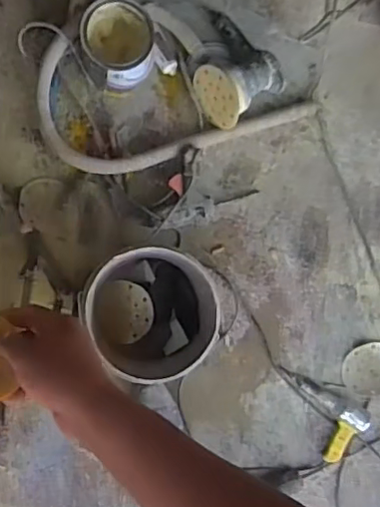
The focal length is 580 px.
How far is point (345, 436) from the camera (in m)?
1.359
